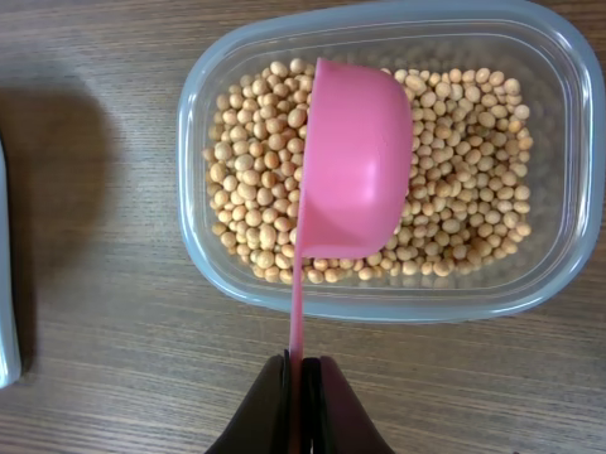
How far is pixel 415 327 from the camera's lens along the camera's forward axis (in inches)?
8.89

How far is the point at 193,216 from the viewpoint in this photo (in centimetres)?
17.2

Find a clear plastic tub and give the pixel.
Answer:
(578,151)

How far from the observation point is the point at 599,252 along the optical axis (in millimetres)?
204

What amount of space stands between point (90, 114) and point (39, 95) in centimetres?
4.2

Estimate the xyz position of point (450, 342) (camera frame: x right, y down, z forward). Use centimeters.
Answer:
(8.0, 6.3, 22.2)

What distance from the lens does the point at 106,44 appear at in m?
0.26

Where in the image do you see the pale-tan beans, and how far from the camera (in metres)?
(258, 165), 0.170 metres

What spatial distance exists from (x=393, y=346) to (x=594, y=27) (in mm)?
192

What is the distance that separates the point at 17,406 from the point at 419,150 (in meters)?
0.32

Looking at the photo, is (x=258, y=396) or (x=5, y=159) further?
(x=5, y=159)

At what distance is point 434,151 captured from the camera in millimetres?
186

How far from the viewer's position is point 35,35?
0.27m

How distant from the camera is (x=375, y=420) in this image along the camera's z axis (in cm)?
23.3

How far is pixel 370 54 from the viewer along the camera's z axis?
0.17 meters

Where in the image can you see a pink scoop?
(351,157)

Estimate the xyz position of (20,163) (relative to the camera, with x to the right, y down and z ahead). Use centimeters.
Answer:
(-19.3, -4.4, 27.7)

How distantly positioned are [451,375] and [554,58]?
0.531 ft

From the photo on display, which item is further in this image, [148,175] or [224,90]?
[148,175]

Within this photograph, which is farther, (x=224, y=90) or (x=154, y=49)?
(x=154, y=49)
